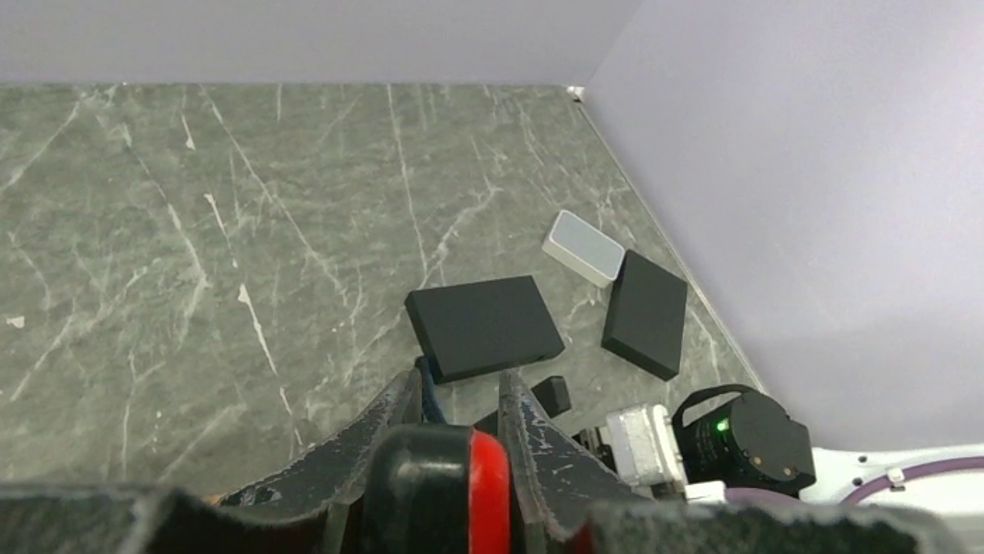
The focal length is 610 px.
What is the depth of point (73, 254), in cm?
53.4
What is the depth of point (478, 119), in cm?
86.5
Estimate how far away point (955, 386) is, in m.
0.686
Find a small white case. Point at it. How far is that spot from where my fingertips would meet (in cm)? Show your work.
Where the fingertips would meet: pixel (462, 382), depth ≈ 14.9 cm
Small white case: pixel (578, 244), depth ≈ 78.9 cm
Ahead = object depth - fingertip depth = 78.9 - 14.9 = 64.0 cm
Right of the fingertips ≈ 12.4 cm
Down from the fingertips ≈ -10.4 cm
Distance = √(ahead² + right² + down²) = √(64.0² + 12.4² + (-10.4)²) = 66.0 cm
